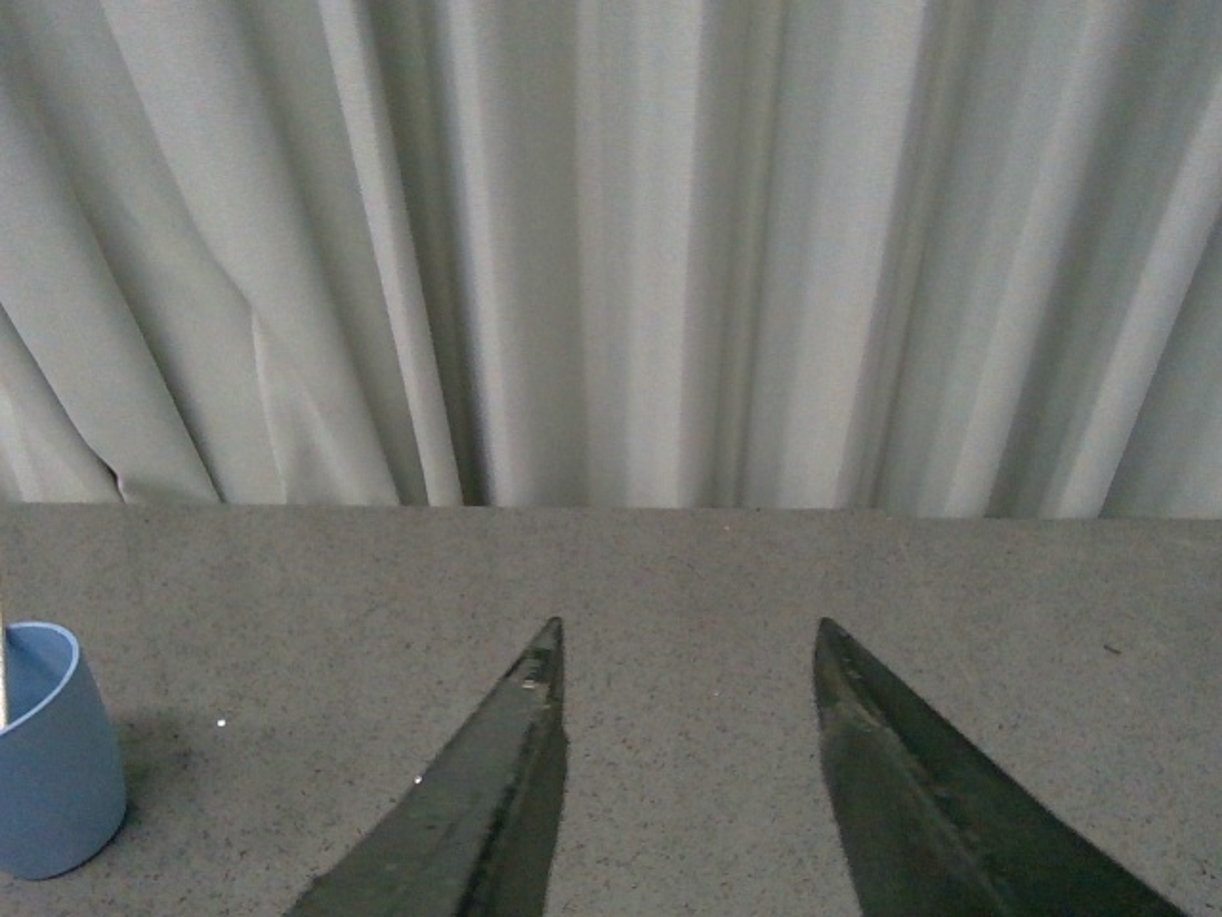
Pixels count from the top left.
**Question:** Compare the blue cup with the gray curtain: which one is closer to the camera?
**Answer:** blue cup

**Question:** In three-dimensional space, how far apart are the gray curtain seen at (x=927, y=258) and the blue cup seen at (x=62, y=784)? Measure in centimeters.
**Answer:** 62.8

